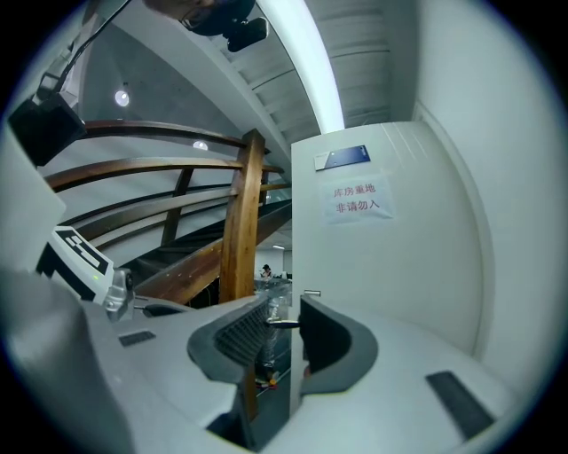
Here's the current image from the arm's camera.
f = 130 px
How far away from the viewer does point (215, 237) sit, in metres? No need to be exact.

Approximately 1.04 metres.

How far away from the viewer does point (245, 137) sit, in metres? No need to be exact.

Approximately 0.98 metres.

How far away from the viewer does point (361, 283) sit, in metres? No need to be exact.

Approximately 0.45 metres.

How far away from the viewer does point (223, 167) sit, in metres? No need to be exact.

Approximately 0.73 metres.

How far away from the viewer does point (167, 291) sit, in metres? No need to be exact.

Approximately 0.45 metres.

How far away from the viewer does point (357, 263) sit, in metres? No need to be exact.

Approximately 0.48 metres.

